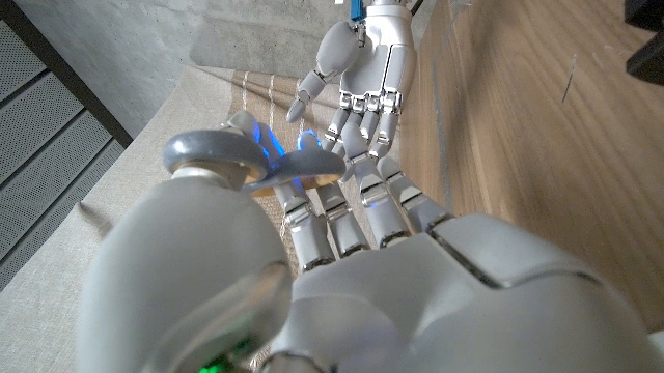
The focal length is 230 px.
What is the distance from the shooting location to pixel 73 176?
1.16m

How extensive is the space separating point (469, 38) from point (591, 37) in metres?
0.25

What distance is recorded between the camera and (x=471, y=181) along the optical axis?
0.31 m

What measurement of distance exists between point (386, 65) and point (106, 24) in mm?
1205

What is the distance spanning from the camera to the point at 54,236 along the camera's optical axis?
537mm

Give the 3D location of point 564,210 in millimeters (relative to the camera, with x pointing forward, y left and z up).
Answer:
(176, -181, -13)

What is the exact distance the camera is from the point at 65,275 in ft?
1.64

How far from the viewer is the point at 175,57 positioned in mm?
942

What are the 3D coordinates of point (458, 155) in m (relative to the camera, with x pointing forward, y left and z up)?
(0.357, -0.203, 0.052)

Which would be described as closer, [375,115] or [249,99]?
[375,115]

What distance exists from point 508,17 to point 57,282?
2.986ft

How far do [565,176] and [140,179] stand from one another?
2.751 ft

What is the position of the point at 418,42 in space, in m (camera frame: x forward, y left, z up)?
(0.732, -0.291, 0.435)

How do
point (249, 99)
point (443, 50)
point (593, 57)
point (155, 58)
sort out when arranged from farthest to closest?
1. point (155, 58)
2. point (249, 99)
3. point (443, 50)
4. point (593, 57)

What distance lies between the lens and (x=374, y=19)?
268 millimetres

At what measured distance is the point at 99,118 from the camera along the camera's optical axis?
124.5 cm

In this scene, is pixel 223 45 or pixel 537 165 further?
pixel 223 45

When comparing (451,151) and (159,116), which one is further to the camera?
(159,116)

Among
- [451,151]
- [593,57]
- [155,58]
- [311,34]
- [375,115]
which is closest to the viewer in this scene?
[593,57]

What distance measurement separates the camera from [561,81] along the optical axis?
20.0 cm

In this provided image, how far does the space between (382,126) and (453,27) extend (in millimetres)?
353

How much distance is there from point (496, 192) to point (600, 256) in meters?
0.12

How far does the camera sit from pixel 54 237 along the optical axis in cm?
53.6
